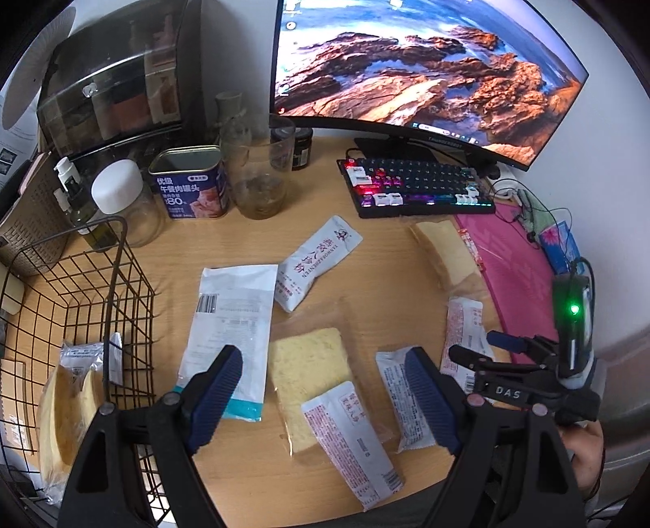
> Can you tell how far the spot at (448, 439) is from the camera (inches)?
2.4 inches.
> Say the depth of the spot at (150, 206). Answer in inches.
10.1 inches.
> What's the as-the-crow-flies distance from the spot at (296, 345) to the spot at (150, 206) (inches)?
9.9 inches.
